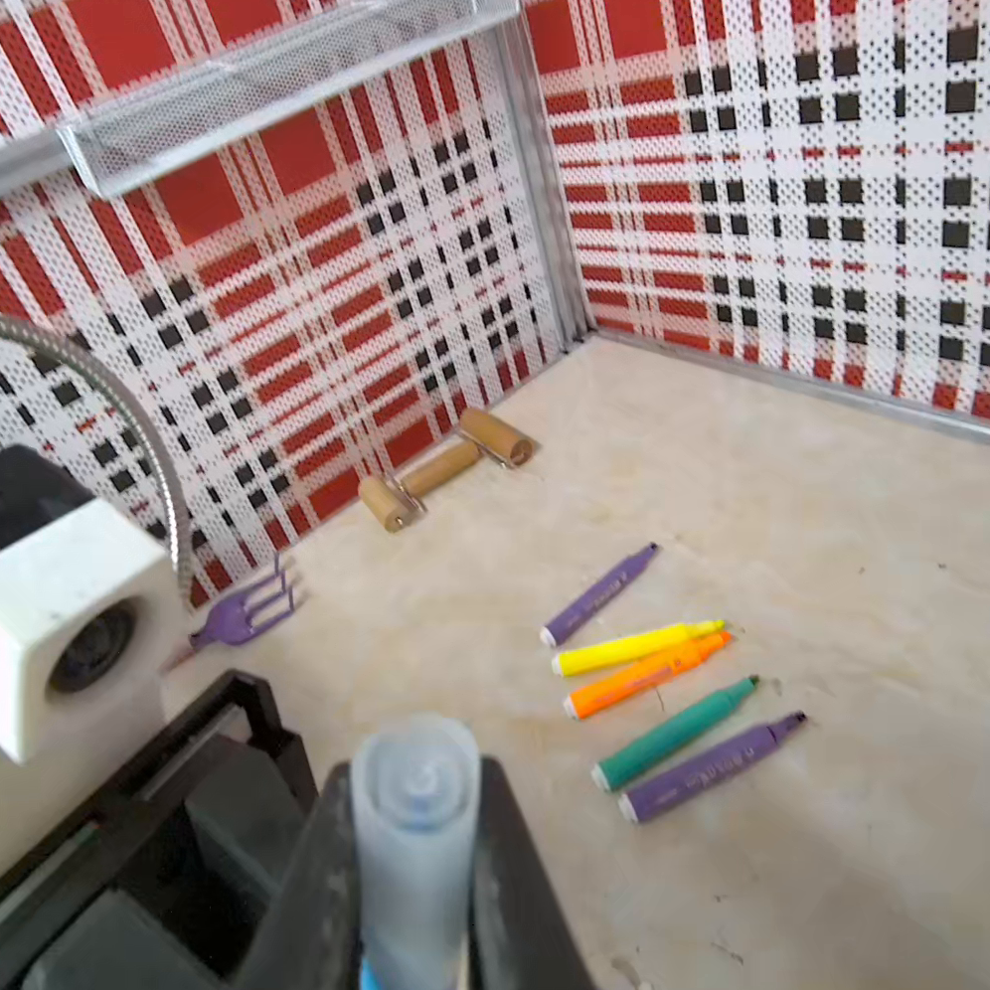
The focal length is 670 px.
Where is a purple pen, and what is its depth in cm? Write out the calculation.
Location: (719, 764)
Edge pixels: (622, 812), (803, 722)
Apparent size = √((803 − 622)² + (812 − 722)²) = 202 px
Physical size ≈ 12.2 cm
Distance from the camera = focal length × physical size / apparent size = 670 × 12.2 / 202 = 40.5 cm
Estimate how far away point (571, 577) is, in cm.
56.1
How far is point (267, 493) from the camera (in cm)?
78.1
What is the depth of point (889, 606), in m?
0.447
